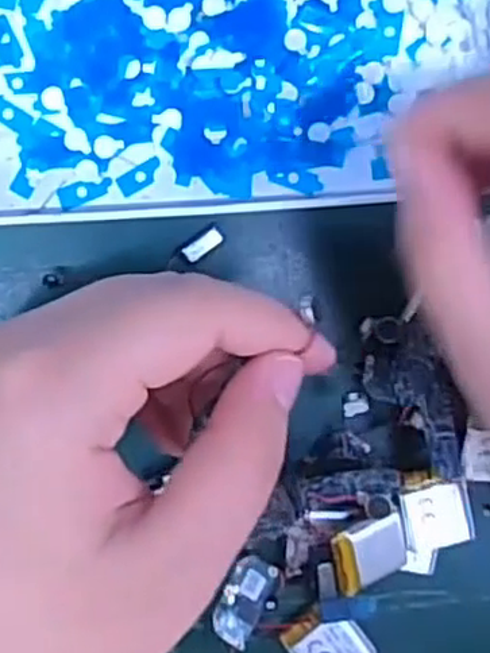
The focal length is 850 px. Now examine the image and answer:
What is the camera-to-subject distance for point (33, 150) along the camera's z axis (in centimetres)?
25.2

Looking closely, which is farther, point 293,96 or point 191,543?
point 293,96

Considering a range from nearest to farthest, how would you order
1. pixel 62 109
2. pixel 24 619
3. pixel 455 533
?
pixel 24 619 < pixel 62 109 < pixel 455 533

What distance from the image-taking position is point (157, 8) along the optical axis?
250mm

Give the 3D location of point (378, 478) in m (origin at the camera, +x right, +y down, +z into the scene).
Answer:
(0.038, 0.043, 0.264)

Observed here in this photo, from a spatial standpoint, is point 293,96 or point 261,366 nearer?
point 261,366

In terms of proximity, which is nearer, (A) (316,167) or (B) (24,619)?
(B) (24,619)

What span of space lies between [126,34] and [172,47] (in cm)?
1.5

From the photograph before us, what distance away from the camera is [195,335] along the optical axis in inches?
7.21

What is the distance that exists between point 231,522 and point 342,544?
3.43 inches

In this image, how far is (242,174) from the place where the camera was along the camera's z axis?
263mm

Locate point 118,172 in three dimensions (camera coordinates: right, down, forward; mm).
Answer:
(-39, -48, 257)

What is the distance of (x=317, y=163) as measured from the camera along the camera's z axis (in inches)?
10.43

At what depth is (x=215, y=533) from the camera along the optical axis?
18.6cm

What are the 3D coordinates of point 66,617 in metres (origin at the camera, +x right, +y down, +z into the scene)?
(-0.037, 0.058, 0.181)

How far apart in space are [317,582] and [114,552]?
112mm

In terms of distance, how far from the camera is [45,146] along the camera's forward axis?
0.253 m

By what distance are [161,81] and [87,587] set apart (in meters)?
0.148

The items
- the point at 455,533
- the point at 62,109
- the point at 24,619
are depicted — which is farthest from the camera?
the point at 455,533

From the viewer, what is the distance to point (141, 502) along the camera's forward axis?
0.610 feet

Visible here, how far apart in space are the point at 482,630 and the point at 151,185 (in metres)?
0.178

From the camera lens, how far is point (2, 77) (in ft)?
0.815

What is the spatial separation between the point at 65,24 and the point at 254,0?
5.9 cm
